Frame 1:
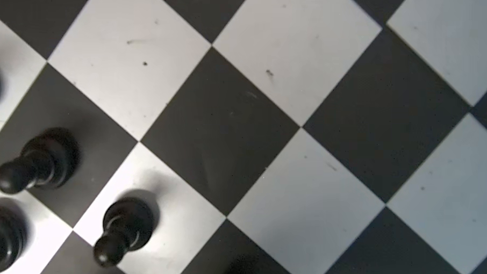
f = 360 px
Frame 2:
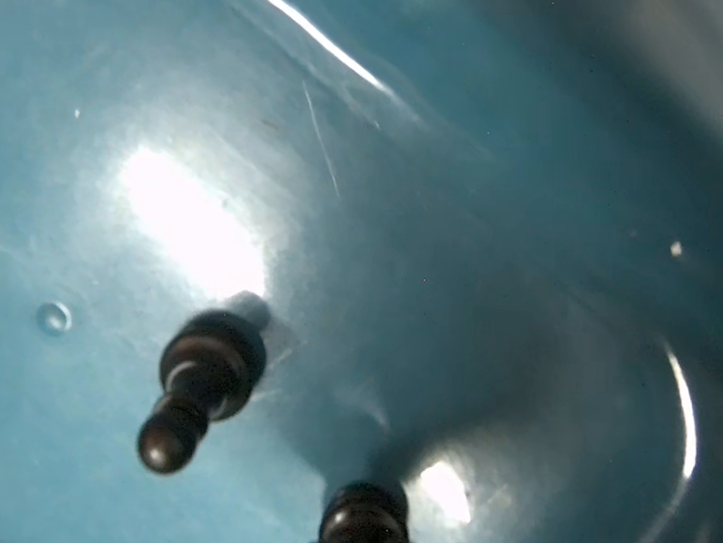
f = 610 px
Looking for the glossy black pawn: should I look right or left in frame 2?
left
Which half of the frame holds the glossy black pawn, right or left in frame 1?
left
